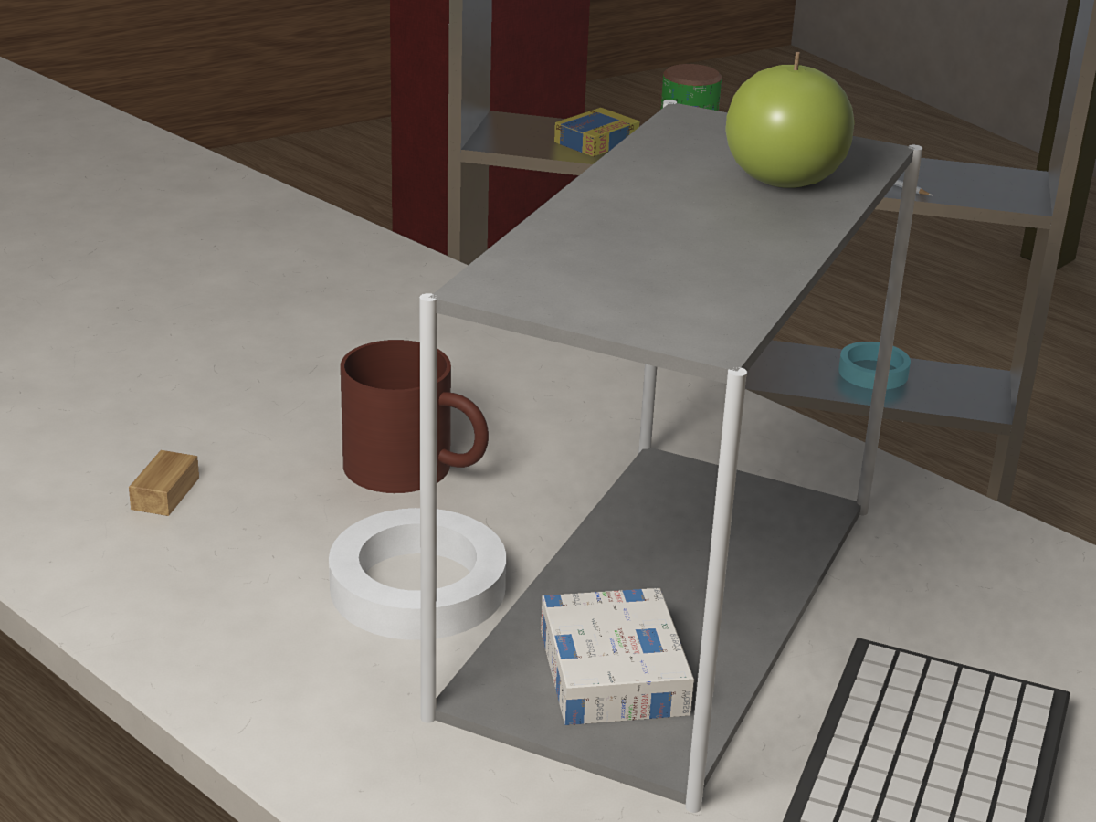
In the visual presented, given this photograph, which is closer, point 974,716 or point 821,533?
point 974,716

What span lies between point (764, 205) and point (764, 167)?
2.1cm

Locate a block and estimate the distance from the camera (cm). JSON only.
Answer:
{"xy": [163, 482], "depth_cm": 118.4}

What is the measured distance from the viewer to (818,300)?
326.0 cm

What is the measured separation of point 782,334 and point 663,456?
1909mm

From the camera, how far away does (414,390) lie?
1182mm

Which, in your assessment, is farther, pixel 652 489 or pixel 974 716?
pixel 652 489

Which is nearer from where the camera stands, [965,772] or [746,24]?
[965,772]

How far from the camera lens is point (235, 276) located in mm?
1519

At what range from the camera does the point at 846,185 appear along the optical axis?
3.361 ft

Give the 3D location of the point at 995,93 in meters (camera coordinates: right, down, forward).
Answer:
(1.052, -0.747, 4.058)

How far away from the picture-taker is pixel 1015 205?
6.977ft

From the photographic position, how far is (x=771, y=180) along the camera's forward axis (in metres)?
1.000

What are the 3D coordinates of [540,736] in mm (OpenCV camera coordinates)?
(-4, 186, 986)

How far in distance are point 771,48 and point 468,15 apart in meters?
2.568

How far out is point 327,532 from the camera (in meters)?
1.174

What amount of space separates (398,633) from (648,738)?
17.9 cm

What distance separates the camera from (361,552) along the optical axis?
43.99 inches
